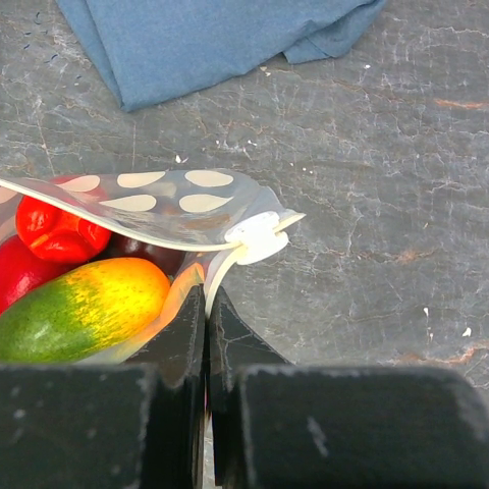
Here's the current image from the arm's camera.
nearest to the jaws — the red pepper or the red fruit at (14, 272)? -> Closer one's the red pepper.
